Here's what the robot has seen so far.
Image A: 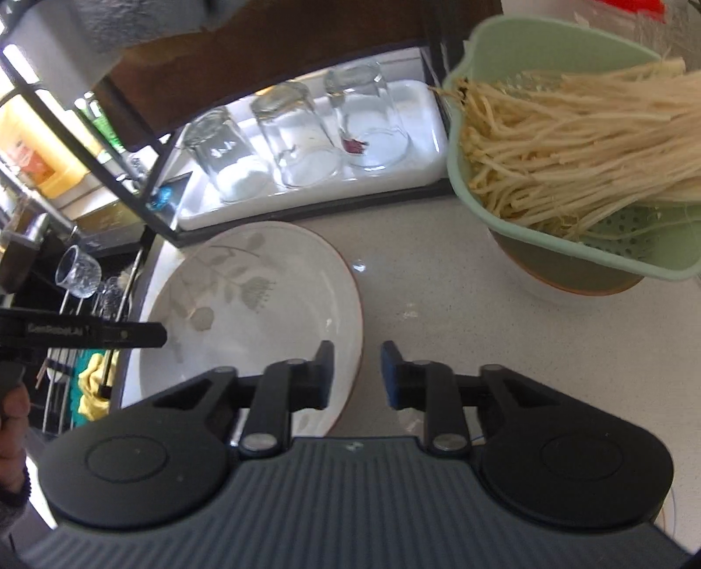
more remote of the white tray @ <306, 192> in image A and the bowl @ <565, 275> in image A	white tray
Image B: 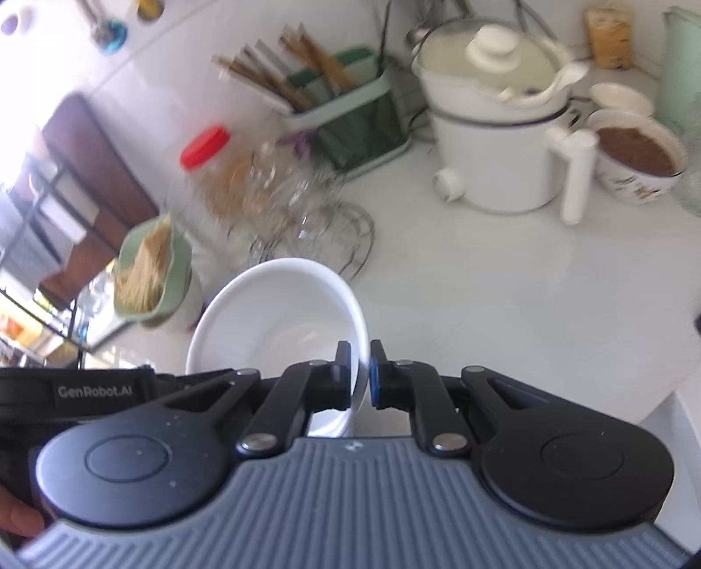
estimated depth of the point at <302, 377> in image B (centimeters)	9
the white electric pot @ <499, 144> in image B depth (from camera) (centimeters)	28
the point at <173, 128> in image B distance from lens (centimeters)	45
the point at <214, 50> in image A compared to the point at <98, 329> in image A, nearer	point at <98, 329> in image A
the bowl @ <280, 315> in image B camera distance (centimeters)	18
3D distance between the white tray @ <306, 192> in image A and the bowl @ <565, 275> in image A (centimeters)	21
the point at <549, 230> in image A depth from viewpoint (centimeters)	13
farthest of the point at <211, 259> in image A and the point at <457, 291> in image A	point at <211, 259> in image A
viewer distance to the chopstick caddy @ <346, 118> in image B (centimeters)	44
